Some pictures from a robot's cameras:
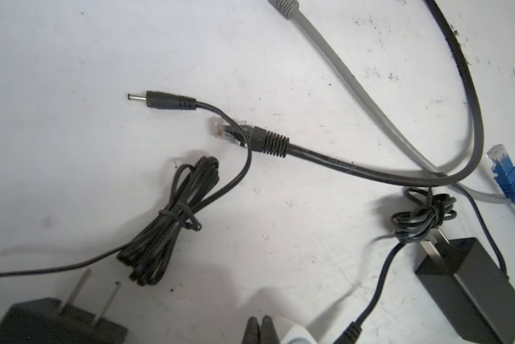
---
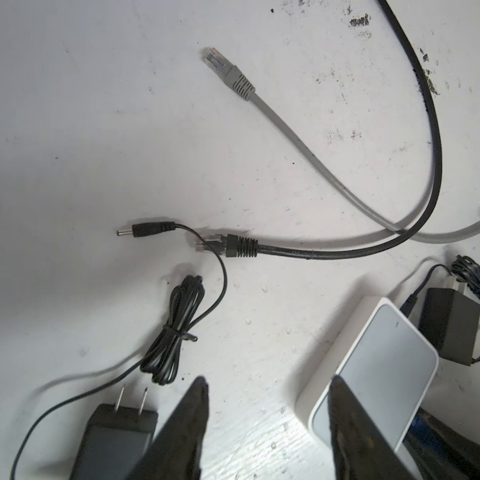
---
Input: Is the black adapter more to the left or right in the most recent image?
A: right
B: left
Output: A
